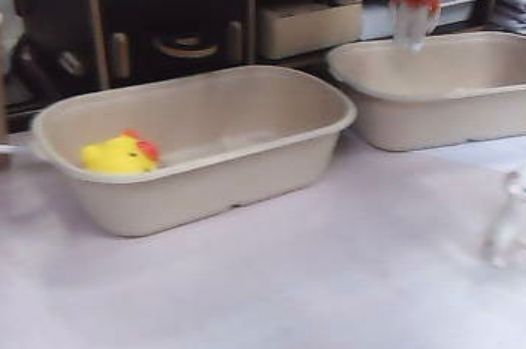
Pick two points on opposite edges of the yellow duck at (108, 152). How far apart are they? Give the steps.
Real size ≈ 4.0 cm
Edge pixels: (82, 152), (157, 152)
Apparent size = 157 - 82 = 75 px
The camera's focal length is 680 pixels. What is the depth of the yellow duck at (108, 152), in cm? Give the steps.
Distance = focal length × real size / apparent size = 680 × 4.0 / 75 = 36.3 cm
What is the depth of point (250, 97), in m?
0.472
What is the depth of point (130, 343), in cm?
30.9
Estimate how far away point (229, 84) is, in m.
0.461
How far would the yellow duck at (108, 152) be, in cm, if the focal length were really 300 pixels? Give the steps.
Distance = focal length × real size / apparent size = 300 × 4.0 / 75 = 16.0 cm
